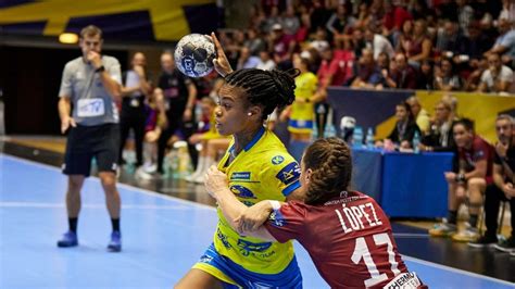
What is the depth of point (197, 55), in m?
5.578
